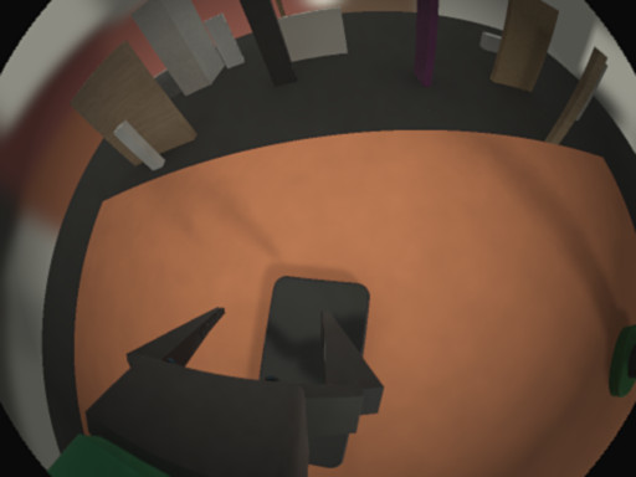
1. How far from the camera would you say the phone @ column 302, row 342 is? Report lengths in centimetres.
Roughly 14.1 centimetres
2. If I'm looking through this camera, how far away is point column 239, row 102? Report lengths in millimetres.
Roughly 1464 millimetres
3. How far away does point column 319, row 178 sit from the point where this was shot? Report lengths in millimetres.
Roughly 199 millimetres
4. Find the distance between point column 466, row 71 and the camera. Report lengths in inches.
Roughly 47.4 inches
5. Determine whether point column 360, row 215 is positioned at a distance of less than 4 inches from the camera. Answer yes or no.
No
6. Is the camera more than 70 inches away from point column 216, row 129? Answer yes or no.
No
